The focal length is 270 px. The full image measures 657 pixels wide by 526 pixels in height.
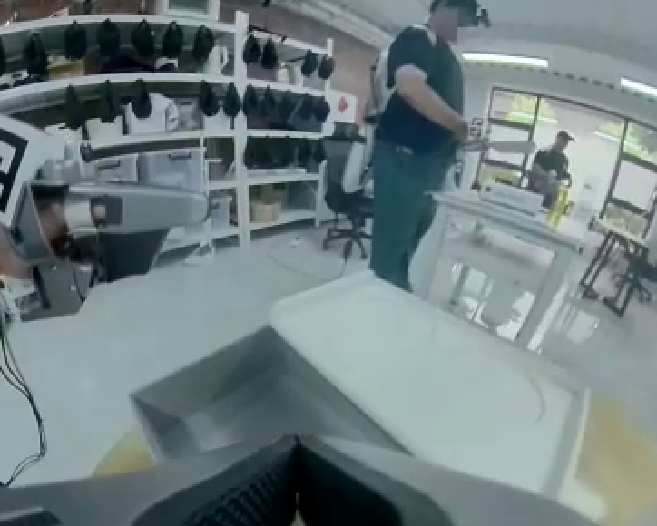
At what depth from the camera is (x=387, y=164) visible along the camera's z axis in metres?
1.414

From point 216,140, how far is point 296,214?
4.246ft

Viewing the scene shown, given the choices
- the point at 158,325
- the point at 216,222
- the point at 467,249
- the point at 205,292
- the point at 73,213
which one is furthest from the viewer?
the point at 216,222

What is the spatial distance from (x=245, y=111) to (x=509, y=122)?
190.28 inches

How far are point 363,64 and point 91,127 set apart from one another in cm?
365.1

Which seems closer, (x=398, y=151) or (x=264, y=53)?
(x=398, y=151)

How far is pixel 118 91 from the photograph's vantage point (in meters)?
1.470

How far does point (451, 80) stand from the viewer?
3.762 ft

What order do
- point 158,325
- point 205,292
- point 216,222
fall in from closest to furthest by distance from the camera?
point 158,325
point 205,292
point 216,222

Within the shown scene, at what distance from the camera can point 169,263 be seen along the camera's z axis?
7.544 ft

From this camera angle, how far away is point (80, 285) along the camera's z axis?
7.52 inches

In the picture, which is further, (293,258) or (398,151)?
(293,258)

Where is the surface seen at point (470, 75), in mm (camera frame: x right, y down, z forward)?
(2723, -3612, 4512)

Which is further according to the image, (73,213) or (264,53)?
(264,53)

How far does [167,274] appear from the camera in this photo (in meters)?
2.122

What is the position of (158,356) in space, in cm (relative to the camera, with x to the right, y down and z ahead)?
(-99.3, 53.1, 135.4)

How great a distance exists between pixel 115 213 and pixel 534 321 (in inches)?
52.57

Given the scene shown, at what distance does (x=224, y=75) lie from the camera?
2106 mm

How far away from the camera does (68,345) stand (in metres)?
1.264

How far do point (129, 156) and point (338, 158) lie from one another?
183.1 centimetres

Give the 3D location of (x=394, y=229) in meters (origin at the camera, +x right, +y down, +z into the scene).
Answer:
(0.379, -0.195, 1.561)

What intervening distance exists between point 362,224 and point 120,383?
2.418 metres

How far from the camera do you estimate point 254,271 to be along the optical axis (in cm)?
233.1
